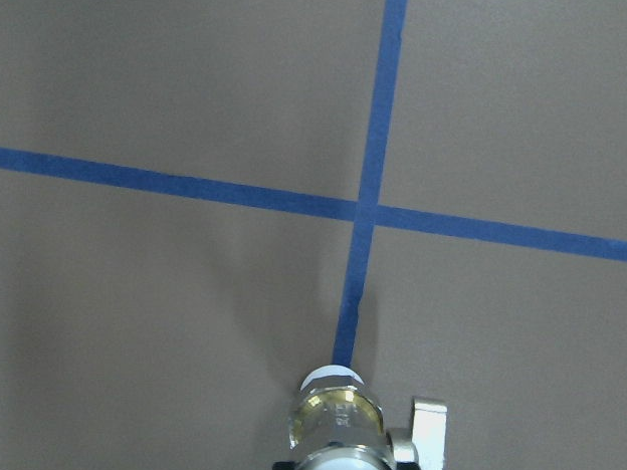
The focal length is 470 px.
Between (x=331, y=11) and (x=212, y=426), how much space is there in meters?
0.211

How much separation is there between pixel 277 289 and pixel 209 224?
0.046 m

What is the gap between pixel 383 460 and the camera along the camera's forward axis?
153 mm

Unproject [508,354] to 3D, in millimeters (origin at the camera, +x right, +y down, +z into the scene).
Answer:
(99, 61, 237)

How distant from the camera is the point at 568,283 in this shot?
0.762 feet

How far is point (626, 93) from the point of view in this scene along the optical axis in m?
0.221

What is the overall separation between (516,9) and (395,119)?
74mm

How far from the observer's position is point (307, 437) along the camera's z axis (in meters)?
0.160

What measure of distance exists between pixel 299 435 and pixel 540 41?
20.5 centimetres

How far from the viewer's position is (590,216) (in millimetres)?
228

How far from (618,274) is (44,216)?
284 mm

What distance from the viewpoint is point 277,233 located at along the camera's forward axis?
0.227 metres

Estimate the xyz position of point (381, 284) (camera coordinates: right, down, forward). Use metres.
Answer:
(0.034, 0.025, 0.231)

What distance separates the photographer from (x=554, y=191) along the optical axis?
0.743 ft

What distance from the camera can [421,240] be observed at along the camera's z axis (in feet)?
0.750

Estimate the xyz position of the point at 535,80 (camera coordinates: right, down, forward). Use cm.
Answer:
(10.4, -7.3, 21.9)

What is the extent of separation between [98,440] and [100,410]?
0.017 m

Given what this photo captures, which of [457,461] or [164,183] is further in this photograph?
[457,461]

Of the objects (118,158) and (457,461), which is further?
(457,461)

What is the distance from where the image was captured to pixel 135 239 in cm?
22.7
